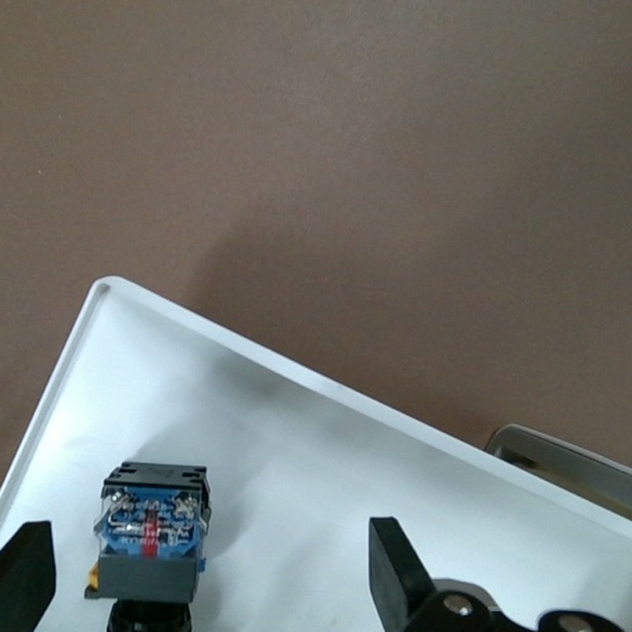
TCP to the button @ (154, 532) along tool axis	1.1 centimetres
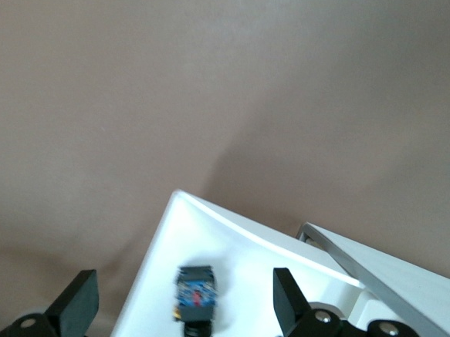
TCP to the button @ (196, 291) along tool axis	11.1 centimetres
